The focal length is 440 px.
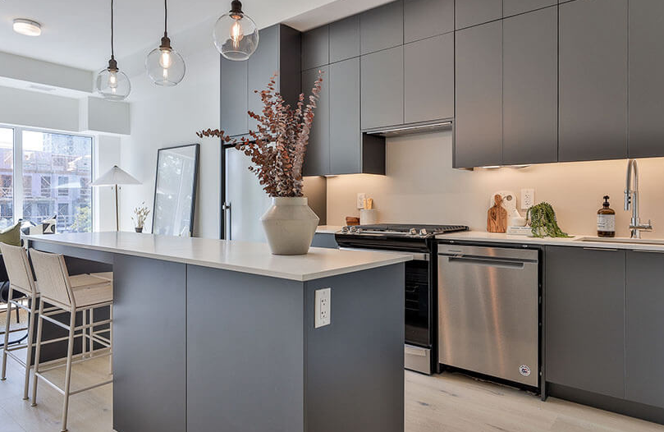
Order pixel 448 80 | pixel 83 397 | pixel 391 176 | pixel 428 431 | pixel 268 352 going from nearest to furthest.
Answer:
pixel 268 352, pixel 428 431, pixel 83 397, pixel 448 80, pixel 391 176

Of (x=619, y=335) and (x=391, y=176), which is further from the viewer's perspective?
(x=391, y=176)

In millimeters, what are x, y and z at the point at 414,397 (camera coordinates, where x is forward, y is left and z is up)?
(2746, -513, -1133)

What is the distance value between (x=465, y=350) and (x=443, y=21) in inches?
94.0

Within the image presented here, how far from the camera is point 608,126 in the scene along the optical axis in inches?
104

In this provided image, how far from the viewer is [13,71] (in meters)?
5.40

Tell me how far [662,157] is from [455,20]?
164 centimetres

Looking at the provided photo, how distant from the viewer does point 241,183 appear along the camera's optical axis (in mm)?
4365

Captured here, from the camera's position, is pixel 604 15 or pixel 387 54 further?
pixel 387 54

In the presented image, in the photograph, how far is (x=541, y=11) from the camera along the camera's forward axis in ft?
9.33

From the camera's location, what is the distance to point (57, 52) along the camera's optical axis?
5408 millimetres

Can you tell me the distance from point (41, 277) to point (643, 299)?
335 cm

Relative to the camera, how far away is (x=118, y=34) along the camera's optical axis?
15.8ft

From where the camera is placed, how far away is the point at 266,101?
192cm

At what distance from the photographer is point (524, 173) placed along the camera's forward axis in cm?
327

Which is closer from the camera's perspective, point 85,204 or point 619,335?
point 619,335

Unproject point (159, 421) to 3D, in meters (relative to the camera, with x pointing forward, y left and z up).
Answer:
(2.03, 0.80, -0.95)

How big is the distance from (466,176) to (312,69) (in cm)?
175

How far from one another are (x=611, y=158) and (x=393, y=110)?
1.60 m

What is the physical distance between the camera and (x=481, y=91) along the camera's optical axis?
312cm

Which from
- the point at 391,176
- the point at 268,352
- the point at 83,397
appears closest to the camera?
the point at 268,352

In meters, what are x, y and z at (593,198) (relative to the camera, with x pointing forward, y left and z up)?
(2.99, -1.78, 0.12)

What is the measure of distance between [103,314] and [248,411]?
88.2 inches
